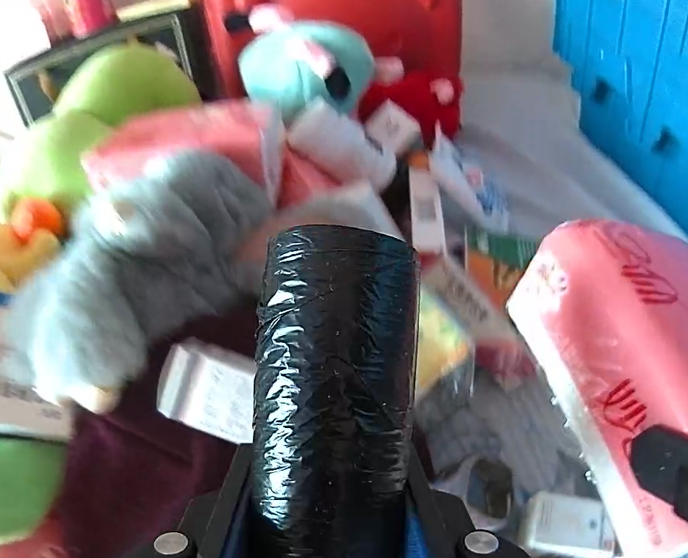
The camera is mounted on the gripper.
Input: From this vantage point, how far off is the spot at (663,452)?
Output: 7.3 centimetres
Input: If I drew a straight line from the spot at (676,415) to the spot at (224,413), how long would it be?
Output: 15.7 centimetres
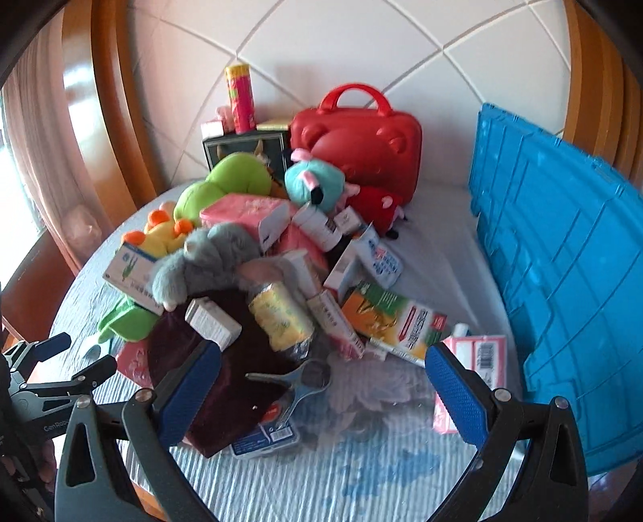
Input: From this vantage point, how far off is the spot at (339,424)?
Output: 26.2 centimetres
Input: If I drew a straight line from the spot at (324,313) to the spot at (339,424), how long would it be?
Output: 14.4 centimetres
